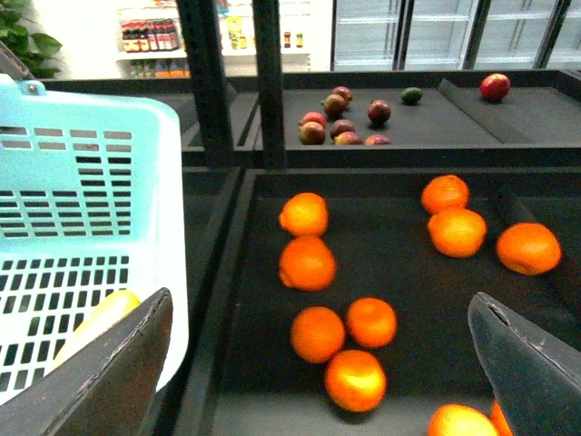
[request] You're trying to reach the basket at [92, 182]. Move left or right?
[reply] left
[request] how far is the basket at [92, 182] in front of gripper along the direction its pointing
Measure in metres. Just the number.
[reply] 0.291
